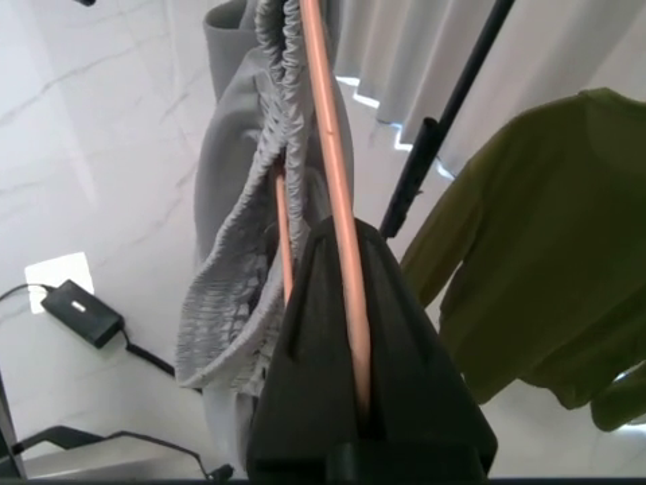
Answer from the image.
Please report the distance between the lens and the surface at (181, 466). Report lengths in inches. Just the number. 30.8
Out of the surface at (151, 354) and the surface at (376, 93), which one is the farther away? surface at (376, 93)
Looking at this photo, is the surface at (561, 90) or the surface at (162, 43) farther from where the picture was taken? surface at (162, 43)
